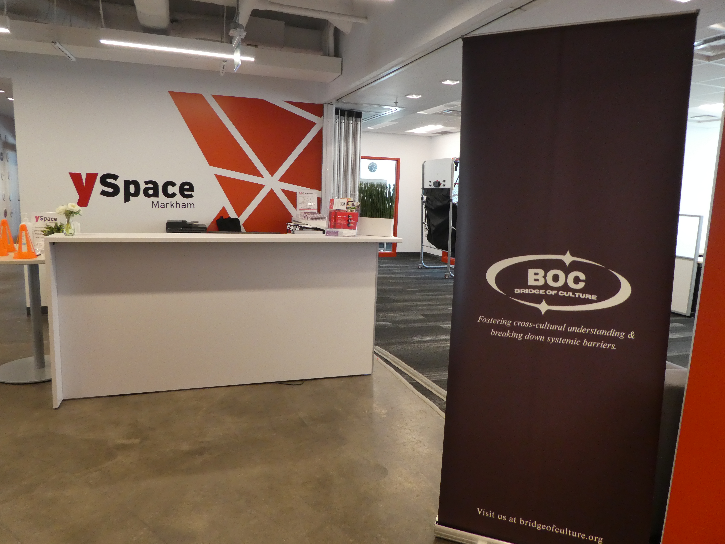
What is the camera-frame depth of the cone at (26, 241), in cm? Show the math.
Edges: (24, 223), (17, 259)
Actual size across the line of sight ≈ 25.3 cm
Size in the image = sqrt((24 - 17)^2 + (259 - 223)^2) = 37 px
Focal length ≈ 500 px
Distance = focal length * actual size / size in the image = 500 * 25.3 / 37 = 341.9 cm
